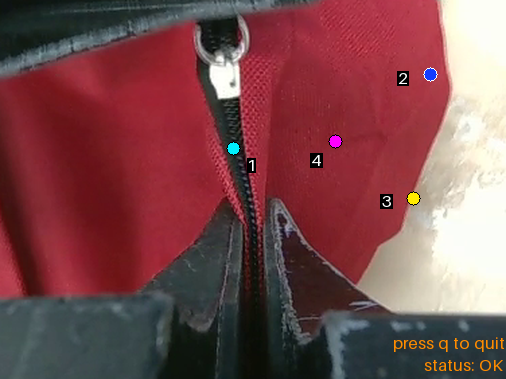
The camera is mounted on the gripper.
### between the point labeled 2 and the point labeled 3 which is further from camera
The point labeled 3

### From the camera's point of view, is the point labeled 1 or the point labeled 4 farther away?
The point labeled 4

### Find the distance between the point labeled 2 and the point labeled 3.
10.7 cm

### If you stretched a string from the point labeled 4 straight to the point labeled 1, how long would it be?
5.0 cm

